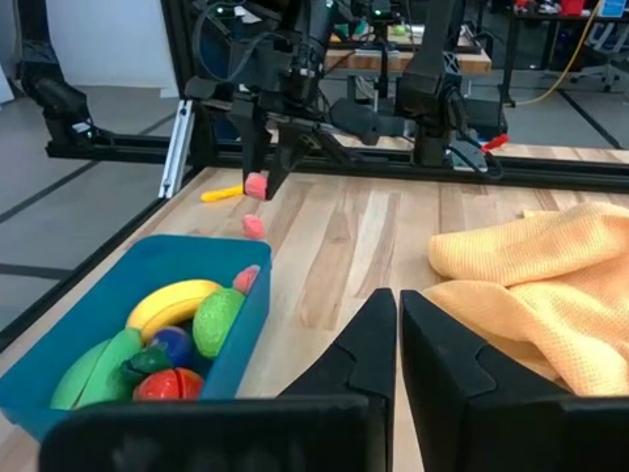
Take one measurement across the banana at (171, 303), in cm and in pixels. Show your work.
Real span ~ 3.4 cm
Endpoints: (163, 287), (182, 322)
Span in pixels = sqrt((182 - 163)**2 + (322 - 287)**2) = 40 px
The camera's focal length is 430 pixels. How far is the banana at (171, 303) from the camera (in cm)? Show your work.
Depth = focal length * real span / span in pixels = 430 * 3.4 / 40 = 36.5 cm
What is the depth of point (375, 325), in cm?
8.4
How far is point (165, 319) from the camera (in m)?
0.353
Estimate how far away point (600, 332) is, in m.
0.365
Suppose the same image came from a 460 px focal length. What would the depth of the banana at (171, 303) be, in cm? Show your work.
Depth = focal length * real span / span in pixels = 460 * 3.4 / 40 = 39.1 cm
